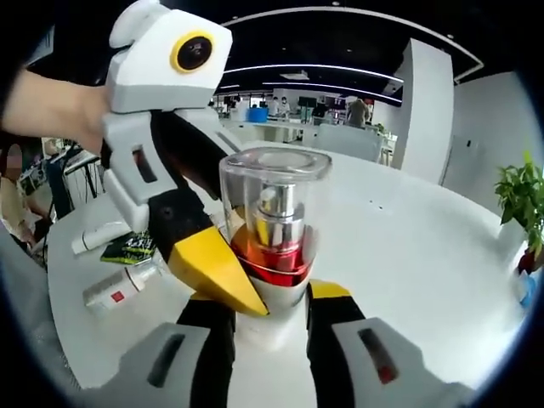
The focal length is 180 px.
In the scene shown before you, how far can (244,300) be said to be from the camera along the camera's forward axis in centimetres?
6.8

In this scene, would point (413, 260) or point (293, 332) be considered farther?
point (413, 260)

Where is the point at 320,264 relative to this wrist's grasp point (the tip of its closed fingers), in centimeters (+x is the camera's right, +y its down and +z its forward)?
(5.7, 2.9, 10.2)

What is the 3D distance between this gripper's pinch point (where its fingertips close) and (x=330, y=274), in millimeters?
116

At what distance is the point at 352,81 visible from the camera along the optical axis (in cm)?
407.3

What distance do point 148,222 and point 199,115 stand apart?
8.8 cm

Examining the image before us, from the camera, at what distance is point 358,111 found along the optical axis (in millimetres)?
3082

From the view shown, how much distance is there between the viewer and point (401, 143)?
1.943 meters

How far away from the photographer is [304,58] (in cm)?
332.8

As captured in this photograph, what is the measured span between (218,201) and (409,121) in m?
2.539

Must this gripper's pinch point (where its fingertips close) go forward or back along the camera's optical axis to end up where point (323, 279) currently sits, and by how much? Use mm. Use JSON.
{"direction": "forward", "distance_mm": 79}

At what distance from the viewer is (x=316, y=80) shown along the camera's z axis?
4.421m

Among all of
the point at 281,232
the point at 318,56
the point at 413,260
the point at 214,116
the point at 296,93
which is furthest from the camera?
the point at 296,93

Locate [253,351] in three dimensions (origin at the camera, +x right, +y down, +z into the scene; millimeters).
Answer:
(-16, 138, 123)

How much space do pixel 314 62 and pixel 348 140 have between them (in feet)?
13.266

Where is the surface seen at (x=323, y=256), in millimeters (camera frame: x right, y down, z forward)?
(76, 77, 243)

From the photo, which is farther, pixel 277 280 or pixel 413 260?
pixel 413 260

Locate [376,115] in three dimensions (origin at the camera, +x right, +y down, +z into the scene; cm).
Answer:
(315.7, -262.2, 417.1)

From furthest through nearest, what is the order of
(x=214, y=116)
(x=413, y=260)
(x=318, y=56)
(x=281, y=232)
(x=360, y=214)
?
(x=318, y=56), (x=360, y=214), (x=413, y=260), (x=214, y=116), (x=281, y=232)

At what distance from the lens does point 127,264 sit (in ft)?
0.619

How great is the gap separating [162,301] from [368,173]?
724 mm

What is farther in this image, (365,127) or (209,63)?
(365,127)

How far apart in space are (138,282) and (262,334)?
0.159 metres

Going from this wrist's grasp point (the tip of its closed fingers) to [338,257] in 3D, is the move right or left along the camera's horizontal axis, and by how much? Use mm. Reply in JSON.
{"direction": "right", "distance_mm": 88}

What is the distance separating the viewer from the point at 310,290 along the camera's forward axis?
0.305 feet

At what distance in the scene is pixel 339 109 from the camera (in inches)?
157.18

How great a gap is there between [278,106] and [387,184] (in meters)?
5.070
